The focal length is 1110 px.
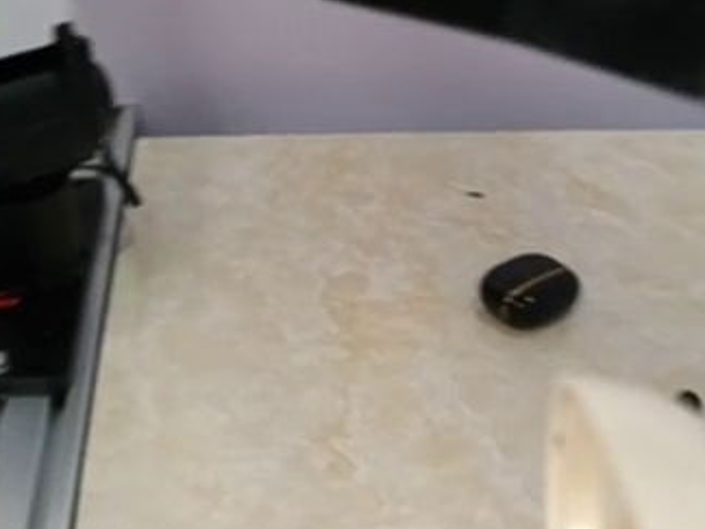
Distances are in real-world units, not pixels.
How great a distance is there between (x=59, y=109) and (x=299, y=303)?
17.0cm

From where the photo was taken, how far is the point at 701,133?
2.616 ft

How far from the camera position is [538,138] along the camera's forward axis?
2.568 ft

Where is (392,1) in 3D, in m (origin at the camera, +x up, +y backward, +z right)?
(0.037, -0.153, 0.006)

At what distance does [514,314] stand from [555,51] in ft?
1.511

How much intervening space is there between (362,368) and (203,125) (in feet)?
1.047

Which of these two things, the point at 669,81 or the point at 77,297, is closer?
the point at 669,81

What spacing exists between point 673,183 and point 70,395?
42.3cm

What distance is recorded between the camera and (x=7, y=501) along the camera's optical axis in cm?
48.2

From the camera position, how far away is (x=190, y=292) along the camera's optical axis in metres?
0.617

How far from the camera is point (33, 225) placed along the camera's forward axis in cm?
57.7

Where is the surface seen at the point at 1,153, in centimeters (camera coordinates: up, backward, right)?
(5.3, -52.2, -17.0)

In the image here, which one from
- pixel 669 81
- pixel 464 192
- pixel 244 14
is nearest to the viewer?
pixel 669 81

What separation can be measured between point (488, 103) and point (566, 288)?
0.872ft

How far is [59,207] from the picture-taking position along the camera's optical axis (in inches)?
23.01

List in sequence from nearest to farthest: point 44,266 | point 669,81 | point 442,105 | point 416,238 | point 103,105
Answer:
point 669,81 < point 103,105 < point 44,266 < point 416,238 < point 442,105

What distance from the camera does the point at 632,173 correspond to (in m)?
0.742

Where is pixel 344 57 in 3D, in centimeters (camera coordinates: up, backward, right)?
(15.0, -79.7, -0.6)

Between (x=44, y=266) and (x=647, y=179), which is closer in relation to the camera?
(x=44, y=266)

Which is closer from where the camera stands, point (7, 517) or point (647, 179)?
point (7, 517)

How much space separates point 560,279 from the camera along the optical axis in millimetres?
598

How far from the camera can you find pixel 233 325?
0.595m

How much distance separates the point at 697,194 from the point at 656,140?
76 mm
